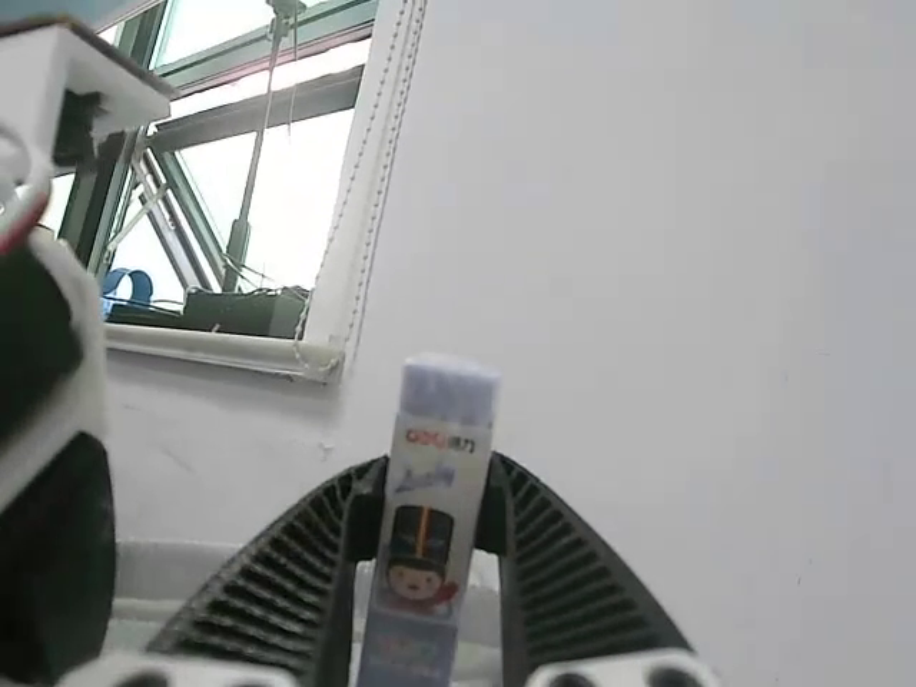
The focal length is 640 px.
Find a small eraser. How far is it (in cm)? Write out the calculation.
Location: (450, 390)
Edges: (402, 380), (495, 398)
Apparent size = sqrt((495 - 402)**2 + (398 - 380)**2) = 95 px
Actual size ~ 1.8 cm
Distance = focal length * actual size / apparent size = 640 * 1.8 / 95 = 12.1 cm
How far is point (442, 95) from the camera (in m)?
0.595
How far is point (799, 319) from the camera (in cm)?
38.6
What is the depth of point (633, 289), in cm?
45.0
